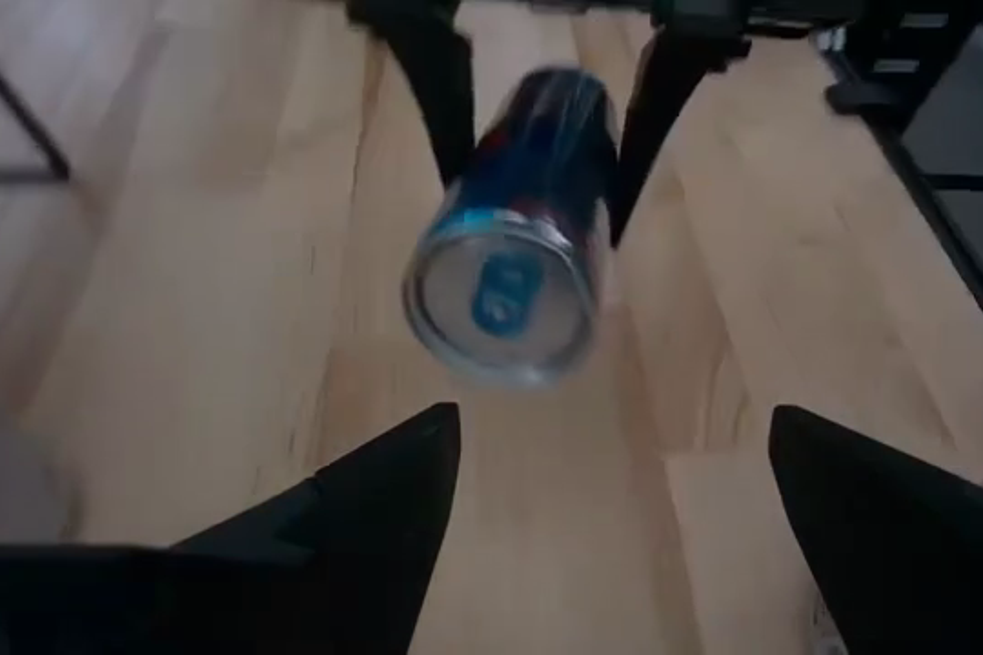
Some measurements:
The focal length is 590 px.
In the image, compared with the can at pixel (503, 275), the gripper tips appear lower.
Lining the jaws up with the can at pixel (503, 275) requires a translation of 0.025m left and 0.021m up.
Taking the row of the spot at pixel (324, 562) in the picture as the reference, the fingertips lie above it.
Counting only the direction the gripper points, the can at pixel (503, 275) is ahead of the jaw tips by 0.035m.
